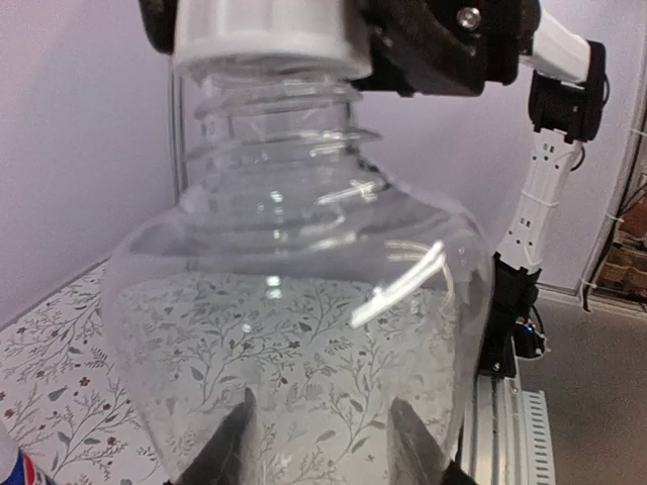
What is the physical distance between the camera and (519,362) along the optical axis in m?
0.46

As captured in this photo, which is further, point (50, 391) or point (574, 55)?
point (50, 391)

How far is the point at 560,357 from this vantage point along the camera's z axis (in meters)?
0.46

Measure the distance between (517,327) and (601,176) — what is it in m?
0.35

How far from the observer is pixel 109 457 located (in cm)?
28.1

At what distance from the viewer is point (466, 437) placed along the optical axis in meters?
0.35

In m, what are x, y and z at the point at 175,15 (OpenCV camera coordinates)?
(-0.024, -0.038, 0.047)

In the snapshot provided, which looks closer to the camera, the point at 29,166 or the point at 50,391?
the point at 50,391

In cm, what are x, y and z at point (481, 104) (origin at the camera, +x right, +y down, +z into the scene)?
(30.2, -24.9, 56.4)

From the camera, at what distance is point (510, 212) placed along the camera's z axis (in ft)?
2.08

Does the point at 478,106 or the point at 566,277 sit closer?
the point at 478,106

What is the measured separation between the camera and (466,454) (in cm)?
32.3

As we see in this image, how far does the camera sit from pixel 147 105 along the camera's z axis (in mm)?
688

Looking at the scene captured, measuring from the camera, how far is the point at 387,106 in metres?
0.62

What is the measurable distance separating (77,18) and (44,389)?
0.63m

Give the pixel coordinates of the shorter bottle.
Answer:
(293, 333)

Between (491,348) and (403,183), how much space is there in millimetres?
366

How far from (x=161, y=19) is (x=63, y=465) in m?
0.44
